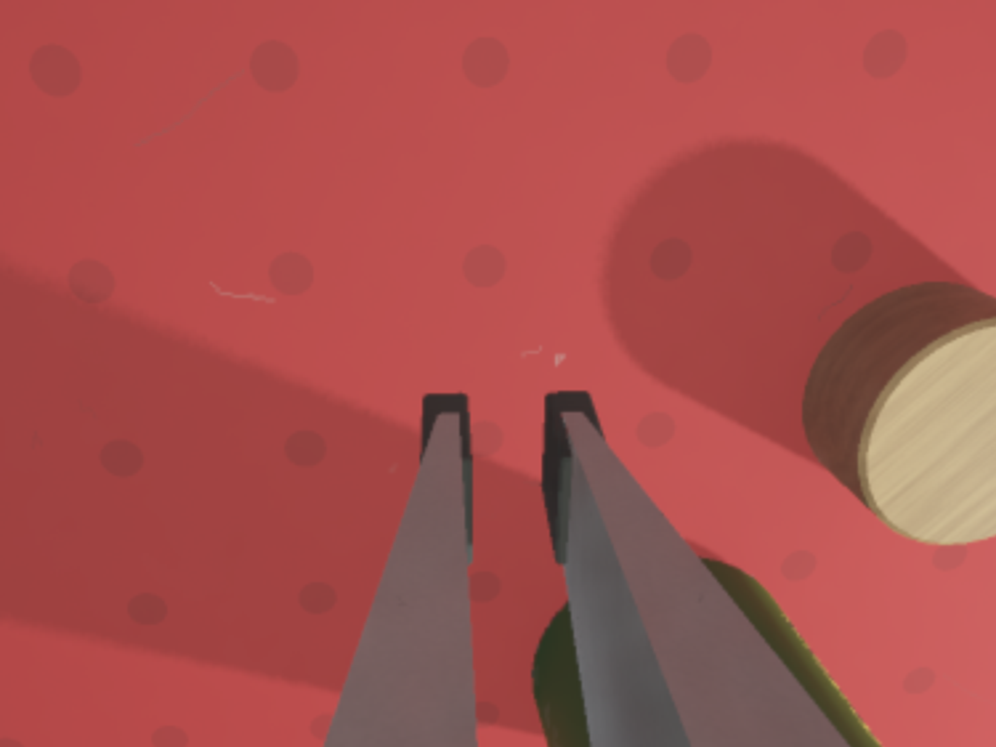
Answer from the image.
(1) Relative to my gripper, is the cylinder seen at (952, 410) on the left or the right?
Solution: right
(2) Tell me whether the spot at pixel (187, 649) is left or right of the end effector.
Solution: left
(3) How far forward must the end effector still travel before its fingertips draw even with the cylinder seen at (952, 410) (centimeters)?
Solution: approx. 2.9 cm
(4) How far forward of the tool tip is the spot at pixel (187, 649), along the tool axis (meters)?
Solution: approx. 0.035 m
